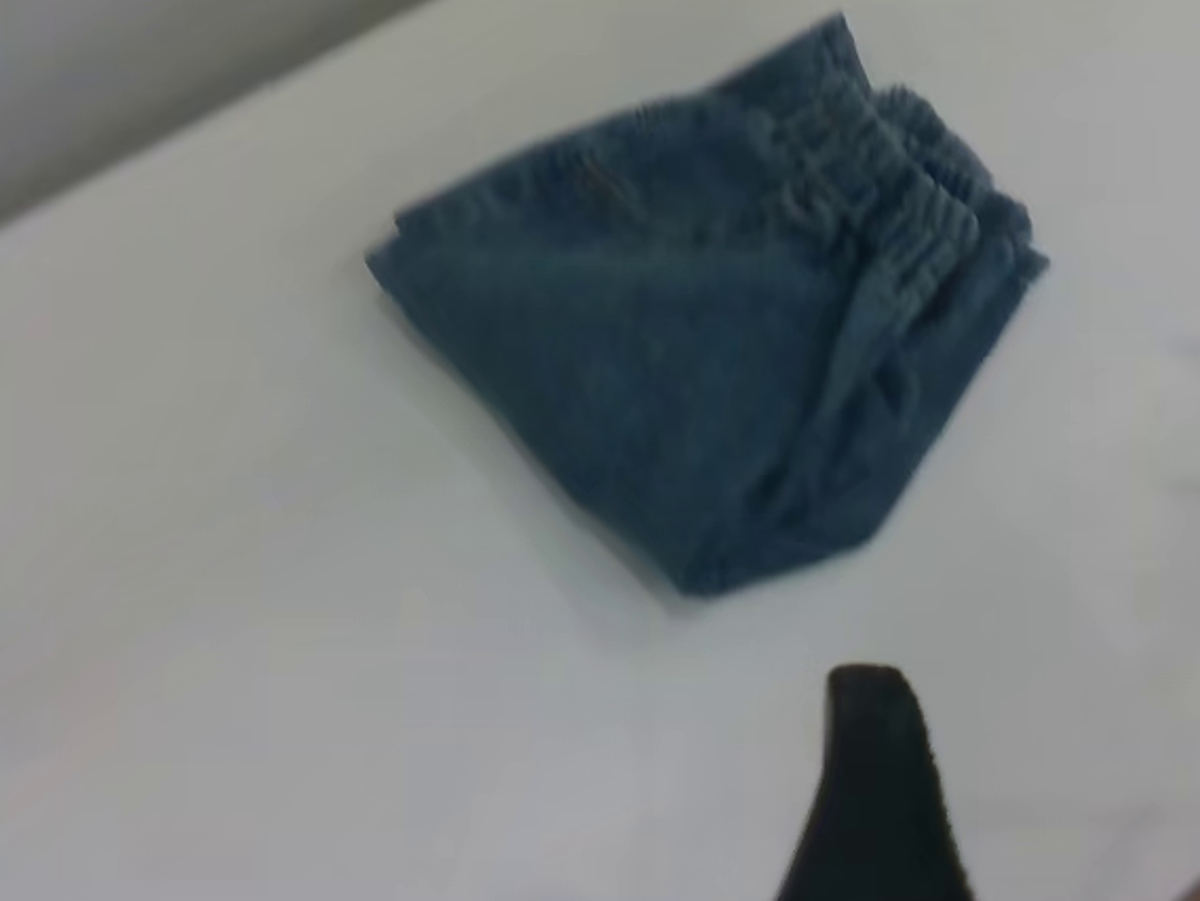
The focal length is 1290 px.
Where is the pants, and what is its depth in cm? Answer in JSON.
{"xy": [697, 351], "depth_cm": 56.9}
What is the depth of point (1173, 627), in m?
0.59
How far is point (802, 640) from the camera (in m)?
0.58
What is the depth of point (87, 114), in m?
0.66
